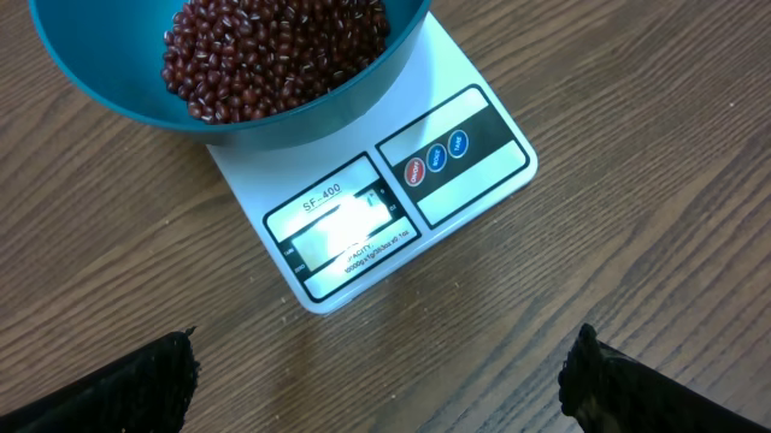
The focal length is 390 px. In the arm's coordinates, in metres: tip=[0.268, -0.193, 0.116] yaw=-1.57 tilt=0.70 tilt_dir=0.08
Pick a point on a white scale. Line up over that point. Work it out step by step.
White scale: pixel (354, 197)
Spot straight below the gripper: (399, 331)
Offset right in the image ≈ -0.023 m
Offset up in the image ≈ 0.070 m
Image right, in the arm's axes = (cos(yaw), sin(yaw)) = (cos(-1.57), sin(-1.57)) = (0.001, -1.000)
Image up, in the arm's axes = (-sin(yaw), cos(yaw)) = (1.000, 0.001)
Move = offset right × image right + offset up × image up = -0.023 × (0.001, -1.000) + 0.070 × (1.000, 0.001) = (0.070, 0.023) m
New position = tip + move = (0.268, -0.193) + (0.070, 0.023) = (0.338, -0.170) m
Distance to move = √(0.070² + 0.023²) = 0.074 m
Already lined up (within 0.02 m)? 0.074 ≥ 0.02, so no
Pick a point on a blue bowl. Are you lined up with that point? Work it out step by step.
Blue bowl: pixel (100, 34)
Spot straight below the gripper: (399, 331)
Offset right in the image ≈ -0.132 m
Offset up in the image ≈ 0.130 m
Image right, in the arm's axes = (cos(yaw), sin(yaw)) = (cos(-1.57), sin(-1.57)) = (0.001, -1.000)
Image up, in the arm's axes = (-sin(yaw), cos(yaw)) = (1.000, 0.001)
Move = offset right × image right + offset up × image up = -0.132 × (0.001, -1.000) + 0.130 × (1.000, 0.001) = (0.130, 0.132) m
New position = tip + move = (0.268, -0.193) + (0.130, 0.132) = (0.398, -0.061) m
Distance to move = √(0.130² + 0.132²) = 0.185 m
Lined up (within 0.02 m)? 0.185 ≥ 0.02, so no
